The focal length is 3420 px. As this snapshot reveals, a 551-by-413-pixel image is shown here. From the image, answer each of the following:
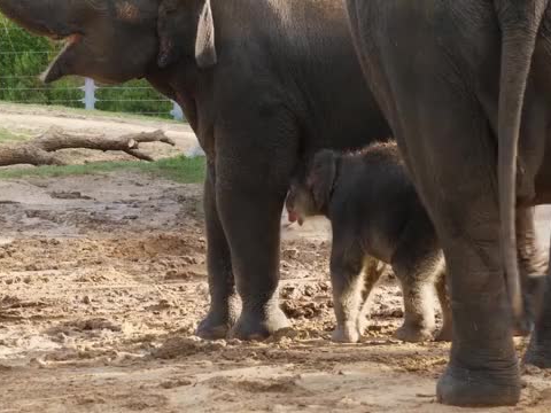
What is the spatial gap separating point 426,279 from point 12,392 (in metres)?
3.82

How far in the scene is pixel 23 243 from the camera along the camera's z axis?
24.0 m

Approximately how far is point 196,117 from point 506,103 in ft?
22.2

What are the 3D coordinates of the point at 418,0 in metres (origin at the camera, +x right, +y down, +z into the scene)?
(0.43, -0.62, 10.29)

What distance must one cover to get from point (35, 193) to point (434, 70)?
1719 cm

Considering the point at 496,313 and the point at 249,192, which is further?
the point at 249,192

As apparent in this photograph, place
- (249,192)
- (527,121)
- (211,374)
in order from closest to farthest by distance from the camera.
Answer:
(527,121) < (211,374) < (249,192)

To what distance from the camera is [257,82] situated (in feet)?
51.9

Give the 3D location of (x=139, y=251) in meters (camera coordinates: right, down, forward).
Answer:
(-0.94, 0.31, 23.55)

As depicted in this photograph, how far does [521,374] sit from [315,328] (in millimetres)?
5318

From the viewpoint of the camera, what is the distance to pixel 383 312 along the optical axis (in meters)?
18.5

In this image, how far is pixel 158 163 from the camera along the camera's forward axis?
29.7m

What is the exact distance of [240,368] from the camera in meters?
13.0

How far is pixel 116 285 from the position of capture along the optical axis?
826 inches

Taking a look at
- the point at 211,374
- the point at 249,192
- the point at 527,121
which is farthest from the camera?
the point at 249,192

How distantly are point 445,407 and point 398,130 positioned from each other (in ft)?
2.99

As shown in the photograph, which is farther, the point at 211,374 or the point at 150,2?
the point at 150,2

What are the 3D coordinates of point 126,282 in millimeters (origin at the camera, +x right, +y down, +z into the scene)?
(-922, 473, 21206)

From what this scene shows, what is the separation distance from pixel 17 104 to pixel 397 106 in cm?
4094

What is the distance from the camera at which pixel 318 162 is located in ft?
53.7

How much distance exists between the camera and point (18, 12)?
16.2 m

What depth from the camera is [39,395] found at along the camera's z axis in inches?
483
